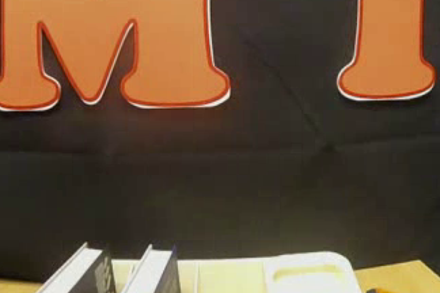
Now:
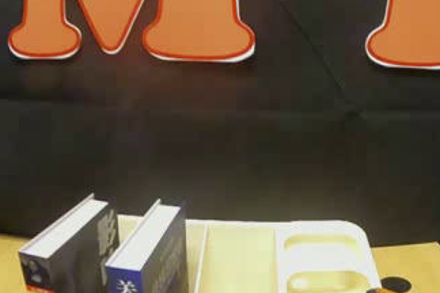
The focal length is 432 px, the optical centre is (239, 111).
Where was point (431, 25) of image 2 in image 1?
[399, 57]
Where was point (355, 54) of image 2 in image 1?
[327, 91]
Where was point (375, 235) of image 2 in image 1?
[359, 259]
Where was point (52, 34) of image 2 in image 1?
[31, 86]
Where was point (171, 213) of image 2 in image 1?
[164, 257]
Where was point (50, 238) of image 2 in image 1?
[53, 289]
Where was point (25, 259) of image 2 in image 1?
out of view
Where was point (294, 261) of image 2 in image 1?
[284, 292]
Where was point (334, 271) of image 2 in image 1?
out of view
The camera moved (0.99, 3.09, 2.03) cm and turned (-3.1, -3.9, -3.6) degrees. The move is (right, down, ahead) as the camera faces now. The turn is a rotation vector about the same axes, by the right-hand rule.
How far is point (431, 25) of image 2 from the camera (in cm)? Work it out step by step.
In image 1: (399, 57)
Lens distortion: too large to triangulate
Depth by eye: about 52.3 cm
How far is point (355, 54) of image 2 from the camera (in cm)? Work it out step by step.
In image 1: (327, 91)
Lens distortion: too large to triangulate
Depth by eye: about 54.1 cm
